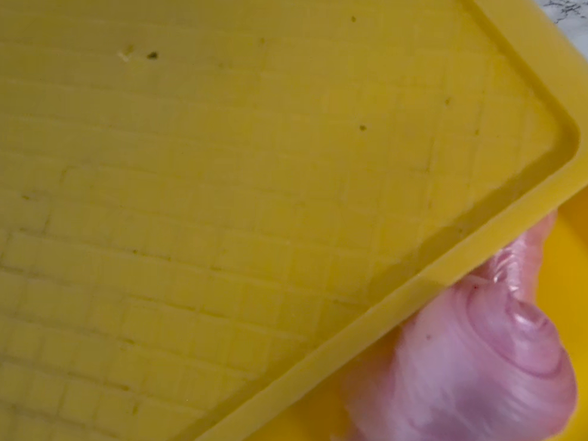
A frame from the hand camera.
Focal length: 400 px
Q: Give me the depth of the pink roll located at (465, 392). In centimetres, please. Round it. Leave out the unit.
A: 7
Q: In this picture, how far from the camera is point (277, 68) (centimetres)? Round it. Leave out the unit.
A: 11
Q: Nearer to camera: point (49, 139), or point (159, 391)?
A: point (159, 391)
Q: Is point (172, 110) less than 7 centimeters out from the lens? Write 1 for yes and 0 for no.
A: 0
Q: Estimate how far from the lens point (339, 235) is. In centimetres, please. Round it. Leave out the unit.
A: 9
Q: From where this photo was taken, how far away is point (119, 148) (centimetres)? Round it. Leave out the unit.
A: 12
